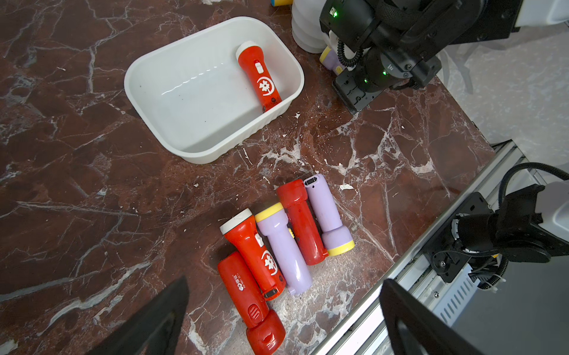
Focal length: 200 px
Query: After spinning the image a half circle, would the shallow white plastic tub at (188, 89) lie left or right of centre?
A) right B) left
Result: A)
Query: Hit the shallow white plastic tub at (188, 89) from its right side, as seen in the image: would it move toward the picture's middle?
A) no B) yes
Result: A)
Query: Measuring the gap starting at the lilac flashlight at (336, 237) and ending at the gripper, which direction would the ruler point, from the camera's view, right or left?
A) left B) right
Result: A)
